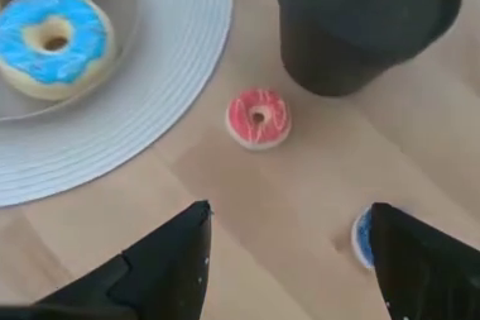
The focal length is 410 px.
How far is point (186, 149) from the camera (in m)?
0.31
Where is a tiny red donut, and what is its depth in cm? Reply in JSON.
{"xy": [259, 118], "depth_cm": 31.4}
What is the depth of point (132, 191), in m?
0.30
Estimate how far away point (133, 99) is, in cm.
31.8
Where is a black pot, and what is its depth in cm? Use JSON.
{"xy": [364, 1], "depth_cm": 26.5}
